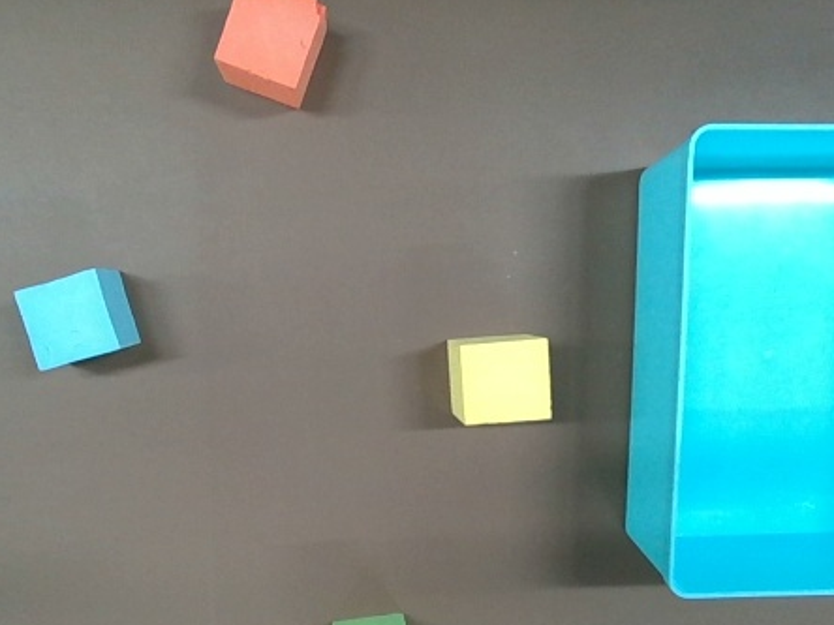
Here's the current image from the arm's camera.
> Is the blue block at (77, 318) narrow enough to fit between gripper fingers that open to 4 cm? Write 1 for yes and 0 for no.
0
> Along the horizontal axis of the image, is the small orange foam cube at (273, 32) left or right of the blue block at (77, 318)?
right
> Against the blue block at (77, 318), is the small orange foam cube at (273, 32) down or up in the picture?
up
